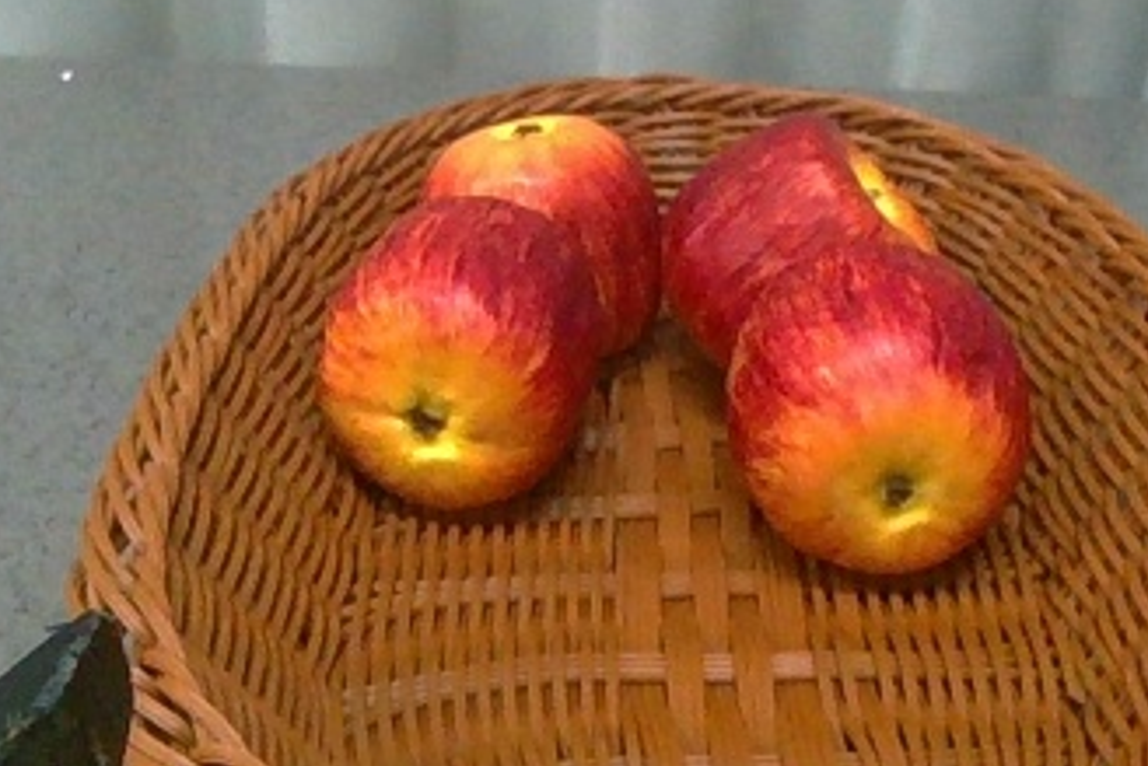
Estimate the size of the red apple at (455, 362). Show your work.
Physical size: about 7.3 cm
Edge pixels: (410, 501), (509, 202)
Size in the image = sqrt((509 - 410)^2 + (501 - 202)^2) = 315 px
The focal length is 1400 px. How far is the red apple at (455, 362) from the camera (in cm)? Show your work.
Distance from the camera = focal length * physical size / size in the image = 1400 * 7.3 / 315 = 32.4 cm
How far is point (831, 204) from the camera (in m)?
0.337
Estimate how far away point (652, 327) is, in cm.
40.5
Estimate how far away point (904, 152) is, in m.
0.414
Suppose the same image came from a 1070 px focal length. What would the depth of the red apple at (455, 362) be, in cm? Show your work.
Distance from the camera = focal length * physical size / size in the image = 1070 * 7.3 / 315 = 24.8 cm
